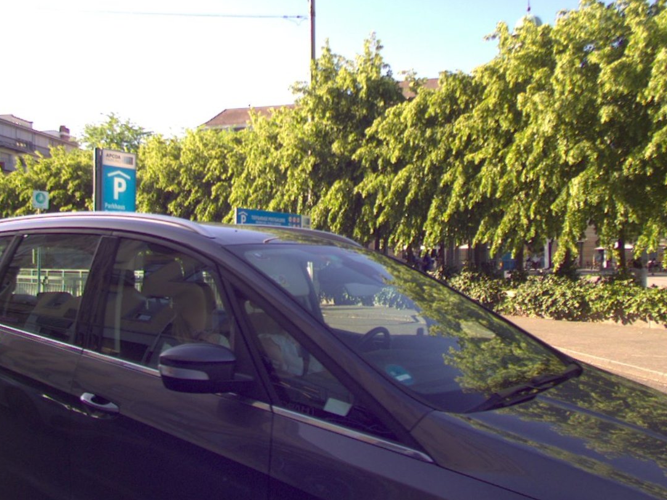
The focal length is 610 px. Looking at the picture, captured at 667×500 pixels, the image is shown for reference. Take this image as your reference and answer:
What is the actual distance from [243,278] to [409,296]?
90cm

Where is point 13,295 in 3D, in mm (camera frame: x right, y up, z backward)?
(-1853, -262, -3352)

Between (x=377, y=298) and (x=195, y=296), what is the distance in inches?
59.0

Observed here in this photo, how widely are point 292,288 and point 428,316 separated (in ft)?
2.29

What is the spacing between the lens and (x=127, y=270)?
3.13 meters

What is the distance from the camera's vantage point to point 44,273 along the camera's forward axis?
9.43ft

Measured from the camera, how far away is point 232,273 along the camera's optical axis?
2758 millimetres

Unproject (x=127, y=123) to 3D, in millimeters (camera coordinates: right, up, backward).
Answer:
(-19469, 11657, -56091)

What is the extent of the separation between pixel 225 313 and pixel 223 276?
62.7 inches

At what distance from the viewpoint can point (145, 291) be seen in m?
2.94

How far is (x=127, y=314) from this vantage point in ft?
13.6

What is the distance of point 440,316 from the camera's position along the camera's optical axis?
10.7 ft

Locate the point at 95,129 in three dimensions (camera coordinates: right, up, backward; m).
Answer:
(-20.26, 9.99, -50.20)

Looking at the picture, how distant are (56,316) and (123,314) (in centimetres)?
55

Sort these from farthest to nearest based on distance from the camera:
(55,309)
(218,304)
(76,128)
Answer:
(76,128) > (218,304) > (55,309)

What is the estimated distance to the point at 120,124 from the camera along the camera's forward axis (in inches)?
2203

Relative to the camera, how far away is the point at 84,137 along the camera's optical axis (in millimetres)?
50832

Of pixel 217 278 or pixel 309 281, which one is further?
pixel 309 281

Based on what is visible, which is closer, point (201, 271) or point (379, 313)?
point (201, 271)

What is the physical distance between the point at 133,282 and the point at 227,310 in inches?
54.5

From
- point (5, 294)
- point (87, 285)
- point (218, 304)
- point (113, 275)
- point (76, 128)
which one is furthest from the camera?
point (76, 128)

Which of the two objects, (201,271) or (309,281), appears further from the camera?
(309,281)

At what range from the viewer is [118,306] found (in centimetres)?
406
